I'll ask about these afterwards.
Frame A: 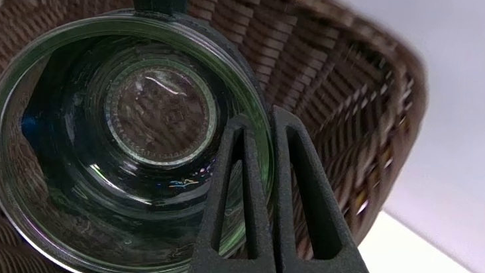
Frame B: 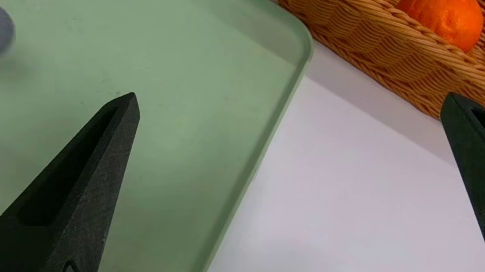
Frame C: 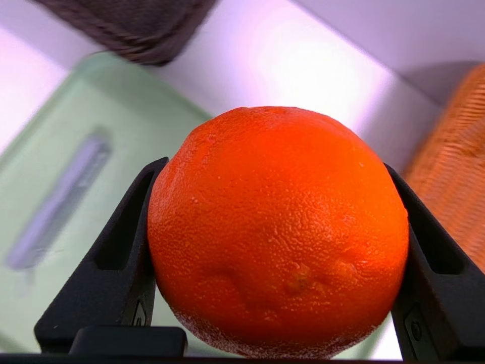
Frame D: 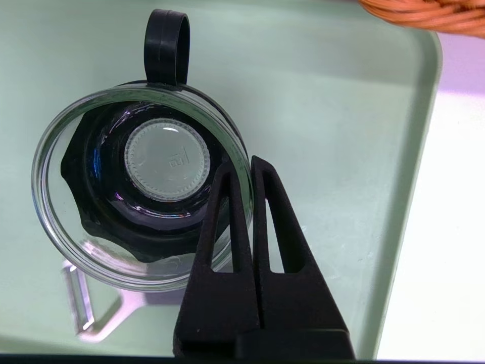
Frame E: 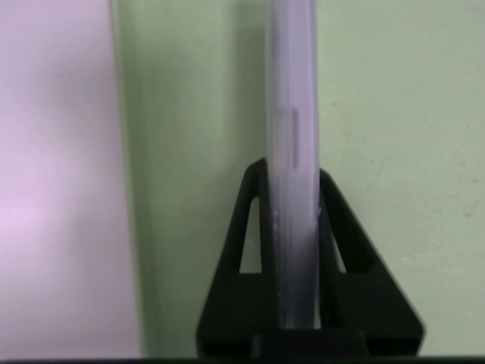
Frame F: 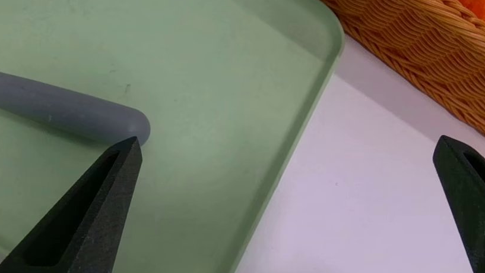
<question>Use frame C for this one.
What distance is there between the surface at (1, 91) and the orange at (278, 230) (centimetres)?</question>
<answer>Approx. 34.6 centimeters</answer>
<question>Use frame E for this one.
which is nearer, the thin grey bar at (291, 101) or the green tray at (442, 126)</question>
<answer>The thin grey bar</answer>
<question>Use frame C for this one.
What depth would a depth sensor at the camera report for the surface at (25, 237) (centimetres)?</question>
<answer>Approx. 25.2 centimeters</answer>
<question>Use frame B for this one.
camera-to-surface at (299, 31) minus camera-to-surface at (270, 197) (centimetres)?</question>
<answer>Approx. 6.9 centimeters</answer>
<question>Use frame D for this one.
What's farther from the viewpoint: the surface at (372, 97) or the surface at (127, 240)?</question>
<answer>The surface at (372, 97)</answer>
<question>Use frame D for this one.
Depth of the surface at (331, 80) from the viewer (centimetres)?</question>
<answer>Approx. 21.3 centimeters</answer>
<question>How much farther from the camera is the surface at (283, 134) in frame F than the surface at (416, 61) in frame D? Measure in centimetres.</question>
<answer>5.4 centimeters</answer>
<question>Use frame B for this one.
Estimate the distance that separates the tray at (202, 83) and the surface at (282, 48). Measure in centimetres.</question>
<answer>Approx. 8.6 centimeters</answer>
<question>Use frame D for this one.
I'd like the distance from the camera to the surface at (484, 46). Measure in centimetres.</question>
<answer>Approx. 21.4 centimeters</answer>
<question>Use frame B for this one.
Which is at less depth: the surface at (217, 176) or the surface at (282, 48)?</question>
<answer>The surface at (217, 176)</answer>
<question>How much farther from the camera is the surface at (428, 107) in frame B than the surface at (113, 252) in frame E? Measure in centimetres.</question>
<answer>22.7 centimeters</answer>
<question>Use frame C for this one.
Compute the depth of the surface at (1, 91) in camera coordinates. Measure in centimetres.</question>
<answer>Approx. 30.3 centimeters</answer>
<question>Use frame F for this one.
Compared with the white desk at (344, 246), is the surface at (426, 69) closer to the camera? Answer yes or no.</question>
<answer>No</answer>
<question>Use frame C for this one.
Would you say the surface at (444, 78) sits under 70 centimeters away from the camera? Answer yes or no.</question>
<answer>Yes</answer>
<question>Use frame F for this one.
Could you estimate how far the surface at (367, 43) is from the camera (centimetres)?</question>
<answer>Approx. 32.4 centimeters</answer>
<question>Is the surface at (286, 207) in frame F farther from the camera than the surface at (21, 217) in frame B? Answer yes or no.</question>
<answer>Yes</answer>
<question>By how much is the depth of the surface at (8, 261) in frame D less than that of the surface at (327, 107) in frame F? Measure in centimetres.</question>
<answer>6.1 centimeters</answer>
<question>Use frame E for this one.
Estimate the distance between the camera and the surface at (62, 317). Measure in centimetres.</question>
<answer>Approx. 13.3 centimeters</answer>
